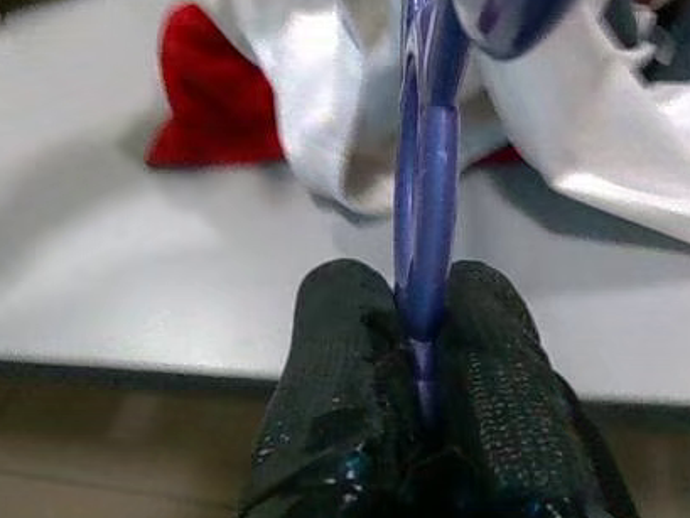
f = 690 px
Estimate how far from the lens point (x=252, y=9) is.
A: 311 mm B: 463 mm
A
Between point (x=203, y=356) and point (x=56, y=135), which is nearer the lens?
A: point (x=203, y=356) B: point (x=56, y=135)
A
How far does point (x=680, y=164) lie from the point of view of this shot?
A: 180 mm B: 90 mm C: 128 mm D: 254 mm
D
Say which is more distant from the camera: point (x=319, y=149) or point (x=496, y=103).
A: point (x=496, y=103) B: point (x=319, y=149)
B
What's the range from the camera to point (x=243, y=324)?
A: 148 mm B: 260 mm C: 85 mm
B
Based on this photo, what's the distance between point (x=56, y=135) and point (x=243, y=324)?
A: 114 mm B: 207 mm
B
